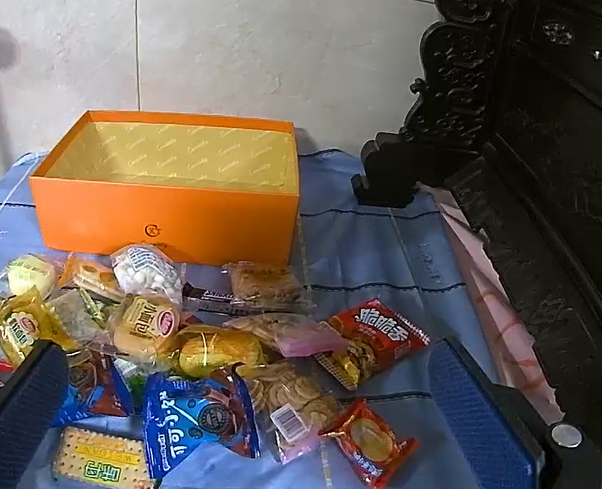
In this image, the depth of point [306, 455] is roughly 365 millimetres.
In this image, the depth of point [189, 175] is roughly 683 millimetres.
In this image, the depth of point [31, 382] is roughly 85 millimetres.
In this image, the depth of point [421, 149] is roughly 647 millimetres.
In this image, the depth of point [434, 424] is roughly 401 millimetres.
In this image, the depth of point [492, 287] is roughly 566 millimetres.
